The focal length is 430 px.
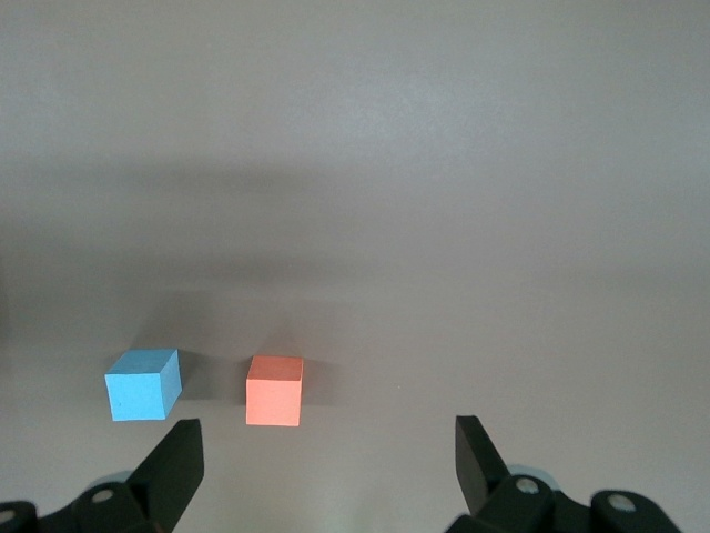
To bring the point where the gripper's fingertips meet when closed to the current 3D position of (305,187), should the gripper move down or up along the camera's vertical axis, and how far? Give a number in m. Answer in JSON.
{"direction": "up", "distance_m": 0.152}

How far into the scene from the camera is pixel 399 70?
1.512 feet

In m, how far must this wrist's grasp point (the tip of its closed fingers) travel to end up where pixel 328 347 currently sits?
0.38

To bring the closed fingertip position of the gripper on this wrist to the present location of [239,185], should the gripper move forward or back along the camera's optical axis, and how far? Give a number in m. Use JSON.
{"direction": "forward", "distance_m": 0.318}

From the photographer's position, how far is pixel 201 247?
497 mm

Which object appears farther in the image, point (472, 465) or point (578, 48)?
point (578, 48)

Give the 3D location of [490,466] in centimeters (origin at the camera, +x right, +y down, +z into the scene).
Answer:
(3.6, 5.3, 11.5)

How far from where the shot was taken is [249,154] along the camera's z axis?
18.63 inches

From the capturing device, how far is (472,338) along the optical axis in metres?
0.56

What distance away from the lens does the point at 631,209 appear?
522mm

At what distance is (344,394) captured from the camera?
0.56m

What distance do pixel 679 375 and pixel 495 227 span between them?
13.99 inches

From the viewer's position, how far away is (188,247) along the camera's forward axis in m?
0.50

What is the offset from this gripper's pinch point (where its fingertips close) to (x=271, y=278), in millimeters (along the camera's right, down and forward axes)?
(-92, -48, 350)

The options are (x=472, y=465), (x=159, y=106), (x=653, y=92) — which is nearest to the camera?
(x=472, y=465)

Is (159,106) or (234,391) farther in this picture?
(234,391)

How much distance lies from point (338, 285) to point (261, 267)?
0.312 feet

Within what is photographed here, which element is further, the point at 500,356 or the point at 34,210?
the point at 500,356

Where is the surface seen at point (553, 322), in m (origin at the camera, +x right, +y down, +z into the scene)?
(0.255, 0.071, 0.557)

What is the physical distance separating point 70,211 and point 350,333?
0.35 meters

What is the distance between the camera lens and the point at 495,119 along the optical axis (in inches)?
18.97

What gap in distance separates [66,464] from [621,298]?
76.2 centimetres

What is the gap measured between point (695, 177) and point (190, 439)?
62.2 cm

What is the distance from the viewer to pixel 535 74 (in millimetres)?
472

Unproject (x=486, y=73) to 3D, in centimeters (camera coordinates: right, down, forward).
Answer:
(14.2, -21.3, 46.8)

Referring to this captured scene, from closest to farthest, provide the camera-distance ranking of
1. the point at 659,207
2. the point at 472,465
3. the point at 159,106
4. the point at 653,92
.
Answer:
1. the point at 472,465
2. the point at 159,106
3. the point at 653,92
4. the point at 659,207

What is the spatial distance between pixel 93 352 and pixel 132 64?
337 mm
